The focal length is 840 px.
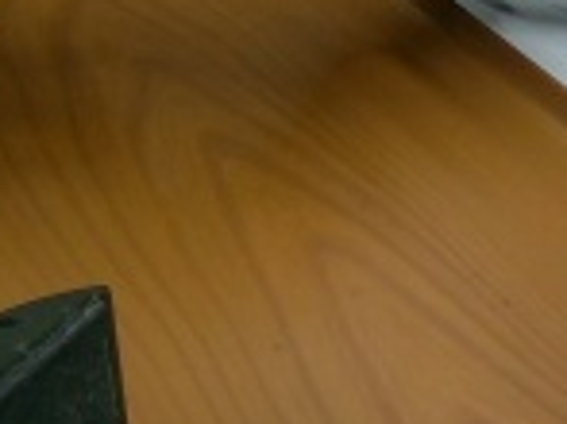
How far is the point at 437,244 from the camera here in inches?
10.74

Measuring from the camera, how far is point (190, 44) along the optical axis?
1.151ft

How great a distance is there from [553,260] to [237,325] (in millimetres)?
105

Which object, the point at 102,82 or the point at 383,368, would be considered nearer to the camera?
the point at 383,368

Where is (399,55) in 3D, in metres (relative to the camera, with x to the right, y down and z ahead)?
(0.048, -0.064, 0.347)

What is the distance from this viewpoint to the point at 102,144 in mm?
307

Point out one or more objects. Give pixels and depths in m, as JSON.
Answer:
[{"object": "tray", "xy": [221, 279], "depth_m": 0.263}]

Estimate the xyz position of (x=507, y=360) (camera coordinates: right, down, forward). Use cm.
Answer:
(6.6, 4.4, 24.0)

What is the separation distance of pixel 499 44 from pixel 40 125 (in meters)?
0.177

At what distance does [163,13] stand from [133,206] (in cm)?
11.2

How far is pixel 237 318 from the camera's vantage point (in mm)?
253

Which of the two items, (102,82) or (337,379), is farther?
(102,82)

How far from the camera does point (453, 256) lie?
0.882 feet

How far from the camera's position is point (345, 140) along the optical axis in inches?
12.16

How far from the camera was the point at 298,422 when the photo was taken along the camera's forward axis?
228 millimetres

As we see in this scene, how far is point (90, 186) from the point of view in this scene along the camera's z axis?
29.3cm

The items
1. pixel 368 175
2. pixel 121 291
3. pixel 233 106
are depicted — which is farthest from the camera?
pixel 233 106

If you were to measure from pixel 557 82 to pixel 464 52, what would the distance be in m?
0.046
